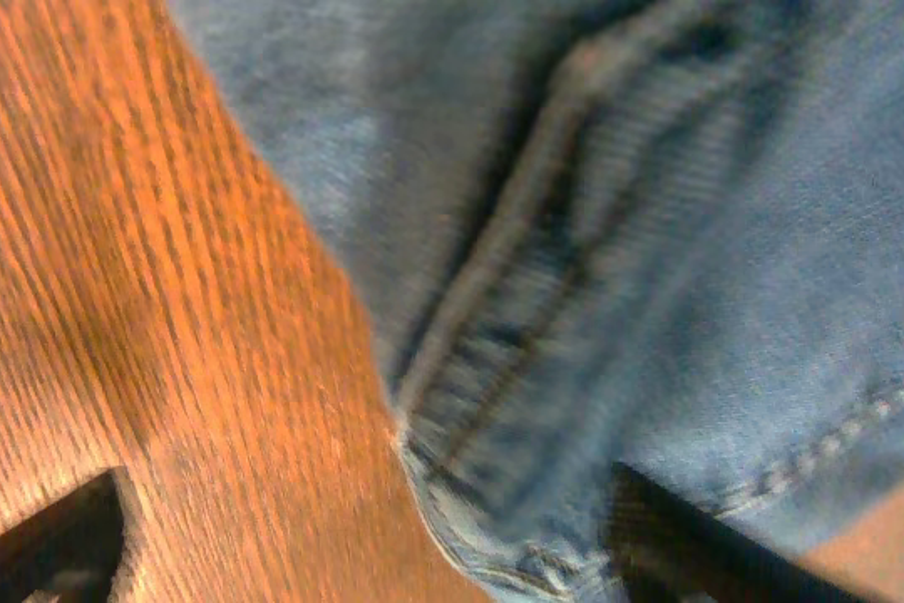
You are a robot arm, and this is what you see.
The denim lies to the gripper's right.
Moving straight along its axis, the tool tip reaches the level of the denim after 1.0 inches.
